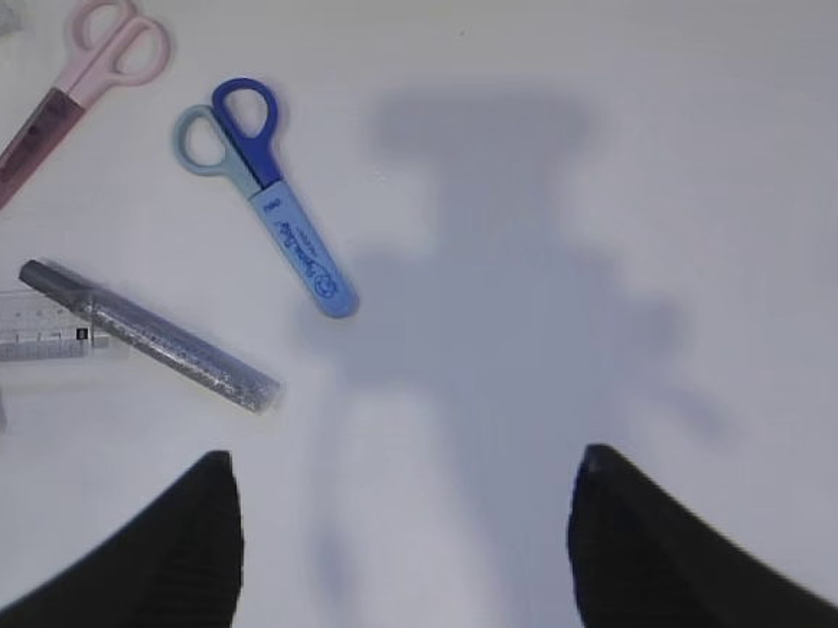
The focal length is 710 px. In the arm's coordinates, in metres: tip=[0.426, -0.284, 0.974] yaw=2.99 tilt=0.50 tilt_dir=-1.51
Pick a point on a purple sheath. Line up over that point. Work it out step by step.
Purple sheath: at (67, 101)
Spot straight below the gripper: (442, 401)
Gap right in the picture ~ -0.177 m
Gap up in the picture ~ 0.142 m
Picture right, in the arm's axes = (cos(yaw), sin(yaw)) = (cos(2.99), sin(2.99)) = (-0.989, 0.151)
Picture up, in the arm's axes = (-sin(yaw), cos(yaw)) = (-0.151, -0.989)
Move = gap right * picture right + gap up * picture up = -0.177 * (-0.989, 0.151) + 0.142 * (-0.151, -0.989) = (0.154, -0.167) m
Target = tip + move = (0.426, -0.284) + (0.154, -0.167) = (0.580, -0.451) m
Length of the move = sqrt(0.154**2 + (-0.167)**2) = 0.227 m
Lined up to begin with (within 0.02 m)? 0.227 >= 0.02, so no
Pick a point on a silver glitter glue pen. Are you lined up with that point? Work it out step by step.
Silver glitter glue pen: at (146, 335)
Spot straight below the gripper: (442, 401)
Gap right in the picture ~ -0.131 m
Gap up in the picture ~ 0.030 m
Picture right, in the arm's axes = (cos(yaw), sin(yaw)) = (cos(2.99), sin(2.99)) = (-0.989, 0.151)
Picture up, in the arm's axes = (-sin(yaw), cos(yaw)) = (-0.151, -0.989)
Move = gap right * picture right + gap up * picture up = -0.131 * (-0.989, 0.151) + 0.030 * (-0.151, -0.989) = (0.125, -0.049) m
Target = tip + move = (0.426, -0.284) + (0.125, -0.049) = (0.551, -0.333) m
Length of the move = sqrt(0.125**2 + (-0.049)**2) = 0.134 m
Lined up (within 0.02 m)? 0.134 >= 0.02, so no
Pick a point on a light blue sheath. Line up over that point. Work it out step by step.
Light blue sheath: at (268, 195)
Spot straight below the gripper: (442, 401)
Gap right in the picture ~ -0.077 m
Gap up in the picture ~ 0.093 m
Picture right, in the arm's axes = (cos(yaw), sin(yaw)) = (cos(2.99), sin(2.99)) = (-0.989, 0.151)
Picture up, in the arm's axes = (-sin(yaw), cos(yaw)) = (-0.151, -0.989)
Move = gap right * picture right + gap up * picture up = -0.077 * (-0.989, 0.151) + 0.093 * (-0.151, -0.989) = (0.062, -0.104) m
Target = tip + move = (0.426, -0.284) + (0.062, -0.104) = (0.488, -0.388) m
Length of the move = sqrt(0.062**2 + (-0.104)**2) = 0.121 m
Lined up to begin with (within 0.02 m)? 0.121 >= 0.02, so no
